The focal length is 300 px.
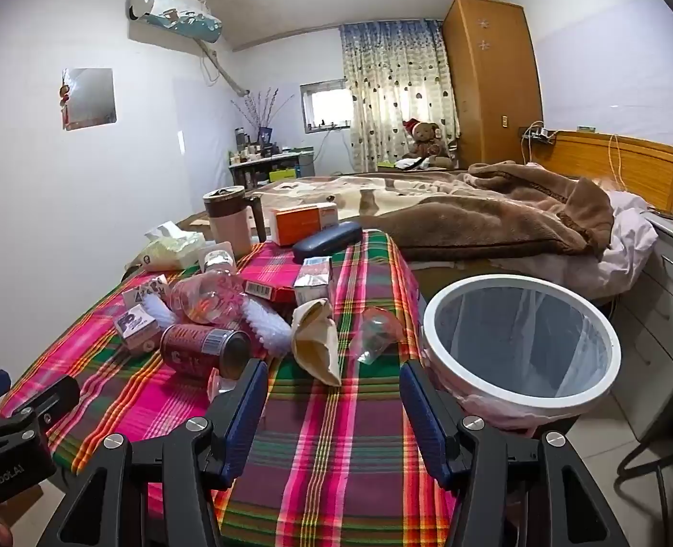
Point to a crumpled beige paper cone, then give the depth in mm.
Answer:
(316,341), 233 mm

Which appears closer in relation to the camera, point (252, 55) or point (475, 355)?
point (475, 355)

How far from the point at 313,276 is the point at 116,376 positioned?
0.877ft

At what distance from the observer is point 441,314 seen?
341 mm

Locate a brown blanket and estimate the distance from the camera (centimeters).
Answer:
(491, 219), 72.6 centimeters

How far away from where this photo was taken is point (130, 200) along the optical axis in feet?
4.753

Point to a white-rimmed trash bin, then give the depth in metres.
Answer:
[522,344], 0.370 metres

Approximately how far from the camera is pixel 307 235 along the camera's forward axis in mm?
585

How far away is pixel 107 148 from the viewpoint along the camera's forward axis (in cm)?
121.1

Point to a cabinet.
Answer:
(664, 282)

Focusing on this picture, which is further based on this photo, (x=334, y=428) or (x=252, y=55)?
(x=252, y=55)

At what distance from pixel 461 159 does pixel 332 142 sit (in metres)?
1.273

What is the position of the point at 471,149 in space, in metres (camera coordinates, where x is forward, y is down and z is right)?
(2.117, -1.036, 1.112)

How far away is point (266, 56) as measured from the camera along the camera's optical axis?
8.020ft

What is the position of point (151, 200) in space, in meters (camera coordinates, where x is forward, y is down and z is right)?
(1.637, -0.500, -1.210)

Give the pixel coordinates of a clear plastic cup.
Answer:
[376,332]

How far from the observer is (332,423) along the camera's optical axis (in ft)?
0.668

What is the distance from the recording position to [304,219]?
1.881ft

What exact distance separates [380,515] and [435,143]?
2860 mm

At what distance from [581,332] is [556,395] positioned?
0.324ft

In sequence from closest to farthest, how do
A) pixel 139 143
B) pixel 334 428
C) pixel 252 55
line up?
pixel 334 428, pixel 139 143, pixel 252 55

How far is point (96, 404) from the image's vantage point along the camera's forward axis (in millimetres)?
216
